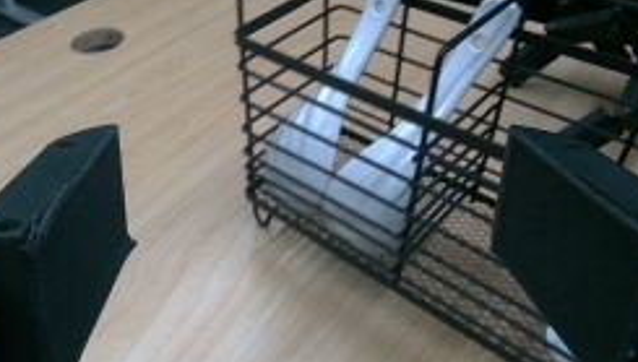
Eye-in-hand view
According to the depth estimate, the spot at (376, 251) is 28.4 cm from the camera.
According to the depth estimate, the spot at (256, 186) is 31.2 cm from the camera.
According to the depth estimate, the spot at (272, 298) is 30.1 cm from the camera.
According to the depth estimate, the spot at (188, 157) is 38.5 cm from the camera.
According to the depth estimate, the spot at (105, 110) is 42.7 cm from the camera.
